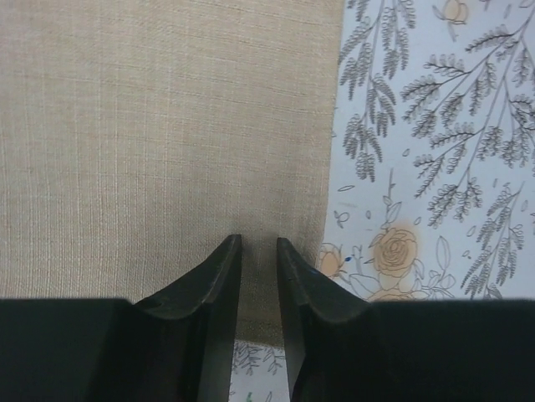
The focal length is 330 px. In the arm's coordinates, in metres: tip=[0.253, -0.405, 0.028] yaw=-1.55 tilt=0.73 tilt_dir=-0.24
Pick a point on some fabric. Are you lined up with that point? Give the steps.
Fabric: at (165, 123)
Going straight down, the gripper lands at: (255, 240)
Offset right in the image ≈ -0.038 m
Offset up in the image ≈ 0.052 m
Image right, in the arm's axes = (cos(yaw), sin(yaw)) = (cos(-1.55), sin(-1.55)) = (0.021, -1.000)
Image up, in the arm's axes = (-sin(yaw), cos(yaw)) = (1.000, 0.021)
Move = offset right * image right + offset up * image up = -0.038 * (0.021, -1.000) + 0.052 * (1.000, 0.021) = (0.051, 0.039) m
Target = tip + move = (0.253, -0.405) + (0.051, 0.039) = (0.304, -0.366) m
Length of the move = sqrt(0.051^2 + 0.039^2) = 0.064 m
Lined up (within 0.02 m)? 0.064 >= 0.02, so no
